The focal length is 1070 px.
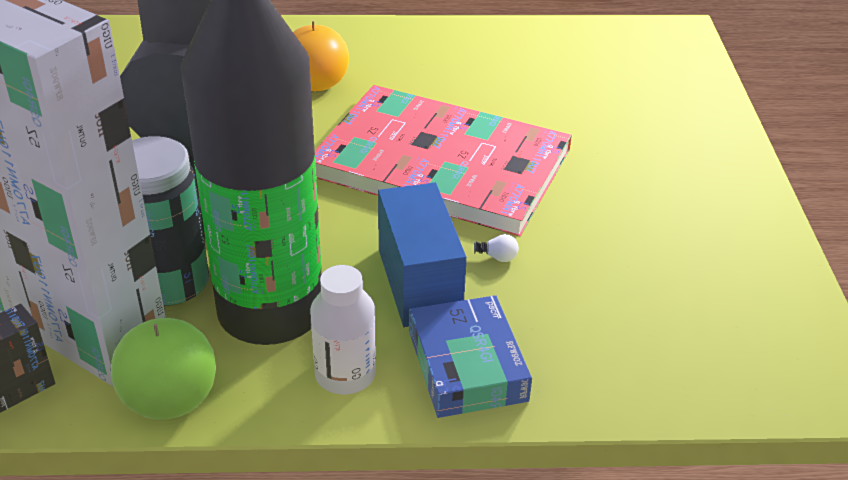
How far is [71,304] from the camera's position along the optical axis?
0.784 meters

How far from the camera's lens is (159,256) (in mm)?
847

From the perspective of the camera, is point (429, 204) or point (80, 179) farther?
point (429, 204)

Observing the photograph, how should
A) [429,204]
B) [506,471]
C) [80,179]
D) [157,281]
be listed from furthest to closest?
1. [506,471]
2. [429,204]
3. [157,281]
4. [80,179]

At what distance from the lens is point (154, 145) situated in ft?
2.741

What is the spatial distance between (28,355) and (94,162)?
0.175m

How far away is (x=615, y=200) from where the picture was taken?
1.009m

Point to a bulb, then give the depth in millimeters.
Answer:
(498,248), 924 millimeters

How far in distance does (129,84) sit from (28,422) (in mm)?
276

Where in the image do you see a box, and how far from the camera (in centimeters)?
[469, 356], 81.4 centimeters

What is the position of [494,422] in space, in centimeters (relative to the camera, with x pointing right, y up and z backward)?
(5.3, -13.6, -80.0)

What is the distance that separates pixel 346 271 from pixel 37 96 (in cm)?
24.5

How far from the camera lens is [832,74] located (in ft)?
9.100

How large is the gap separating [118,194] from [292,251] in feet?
0.448

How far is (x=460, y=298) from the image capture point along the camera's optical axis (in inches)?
34.19

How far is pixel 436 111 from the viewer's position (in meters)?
1.084

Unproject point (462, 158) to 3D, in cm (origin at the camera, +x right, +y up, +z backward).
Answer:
(3.7, 7.8, -102.3)

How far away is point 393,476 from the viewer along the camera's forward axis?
1775 mm

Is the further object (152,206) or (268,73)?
(152,206)
